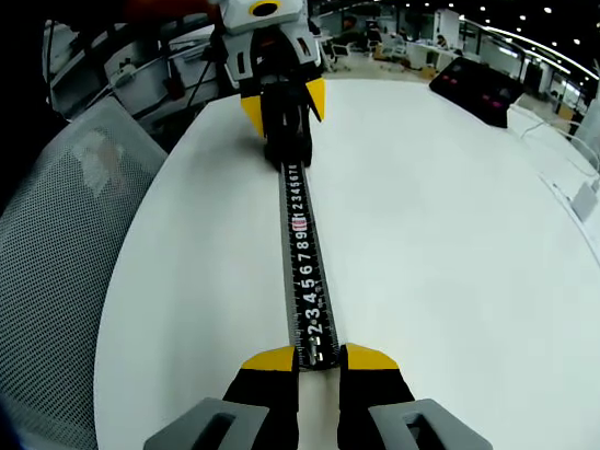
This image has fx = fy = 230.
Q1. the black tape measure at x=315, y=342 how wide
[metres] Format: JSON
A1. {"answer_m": 0.023}

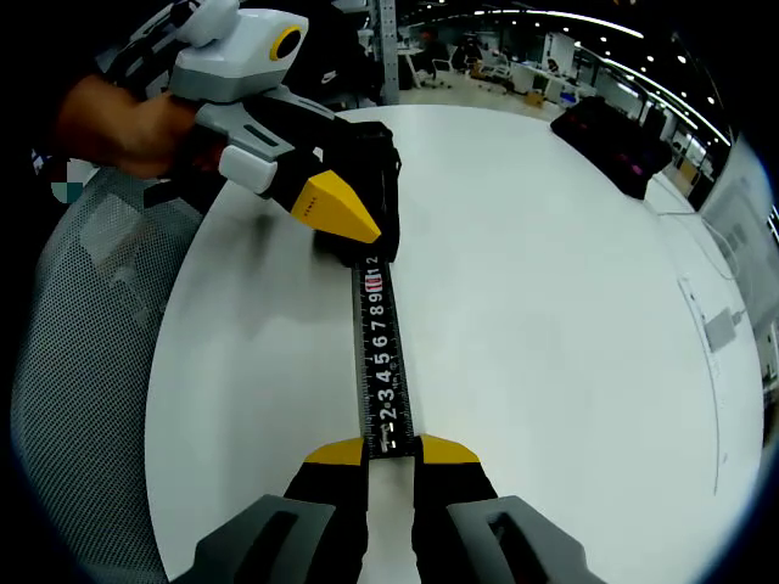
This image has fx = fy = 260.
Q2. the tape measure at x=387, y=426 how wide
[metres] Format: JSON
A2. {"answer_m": 0.023}

